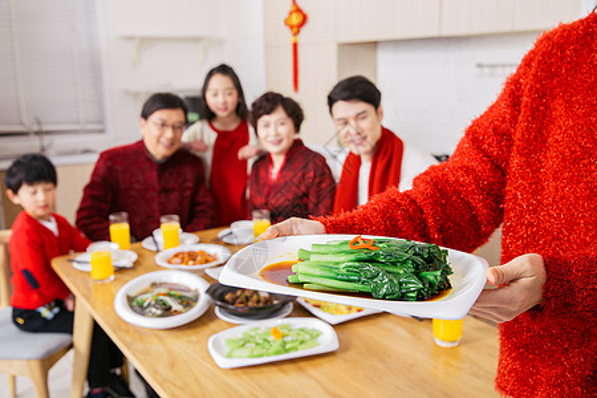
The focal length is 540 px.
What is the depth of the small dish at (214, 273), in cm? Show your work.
Edge pixels: (204, 269), (222, 269)
Physical size ≈ 6.7 cm
Apparent size = 222 - 204 = 18 px
Depth = focal length * physical size / apparent size = 540 * 6.7 / 18 = 201.0 cm
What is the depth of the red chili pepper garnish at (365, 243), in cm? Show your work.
Edge pixels: (348, 245), (379, 247)
Physical size ≈ 5.3 cm
Apparent size = sqrt((379 - 348)^2 + (247 - 245)^2) = 31 px
Depth = focal length * physical size / apparent size = 540 * 5.3 / 31 = 92.3 cm
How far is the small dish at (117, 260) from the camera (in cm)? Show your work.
Edge pixels: (72, 264), (137, 258)
Physical size ≈ 25.8 cm
Apparent size = sqrt((137 - 72)^2 + (264 - 258)^2) = 65 px
Depth = focal length * physical size / apparent size = 540 * 25.8 / 65 = 214.3 cm
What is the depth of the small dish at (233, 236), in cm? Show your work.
Edge pixels: (217, 235), (253, 238)
Physical size ≈ 16.0 cm
Apparent size = sqrt((253 - 217)^2 + (238 - 235)^2) = 36 px
Depth = focal length * physical size / apparent size = 540 * 16.0 / 36 = 240.0 cm
